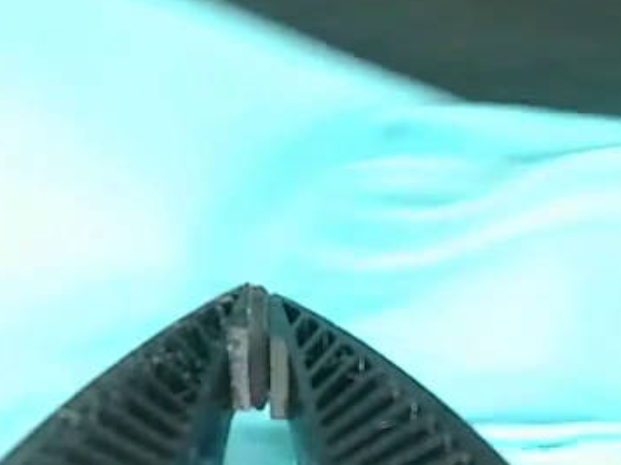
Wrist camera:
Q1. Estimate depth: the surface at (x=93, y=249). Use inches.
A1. 5.8 in.

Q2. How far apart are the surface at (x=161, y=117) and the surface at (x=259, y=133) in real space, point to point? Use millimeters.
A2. 19 mm.

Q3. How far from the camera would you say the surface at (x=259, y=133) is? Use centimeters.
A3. 14.5 cm.

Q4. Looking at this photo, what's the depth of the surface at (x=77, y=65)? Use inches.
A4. 5.8 in.

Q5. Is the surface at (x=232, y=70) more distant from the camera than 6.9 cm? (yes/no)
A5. Yes.

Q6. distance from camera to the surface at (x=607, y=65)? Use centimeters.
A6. 15.4 cm.

